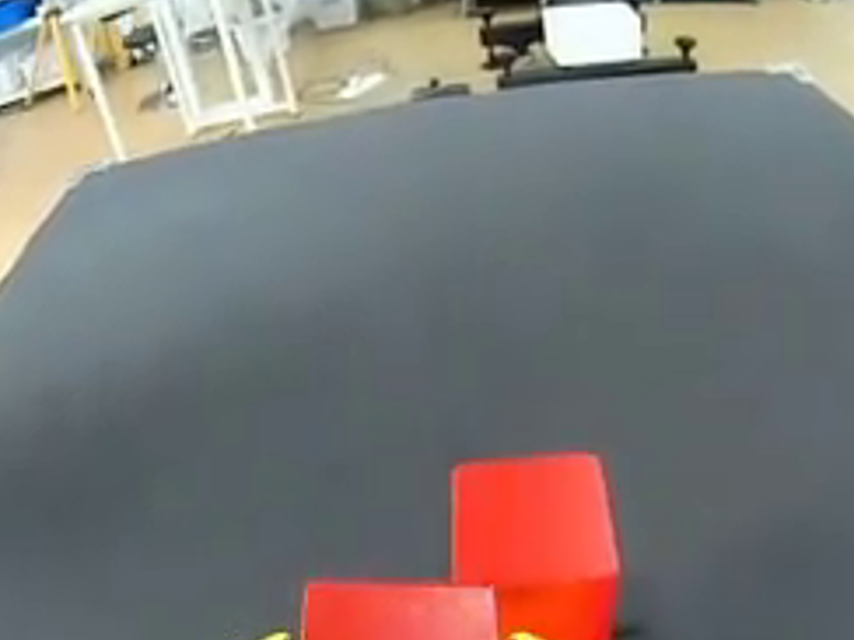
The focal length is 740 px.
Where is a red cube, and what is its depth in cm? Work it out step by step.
Position in the image: (533, 533)
Endpoints: (453, 554), (617, 554)
Apparent size = 617 - 453 = 164 px
True size ≈ 3.0 cm
Distance from the camera = focal length × true size / apparent size = 740 × 3.0 / 164 = 13.5 cm
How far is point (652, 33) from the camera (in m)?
2.98
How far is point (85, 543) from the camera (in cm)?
30.1
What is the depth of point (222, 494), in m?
0.31
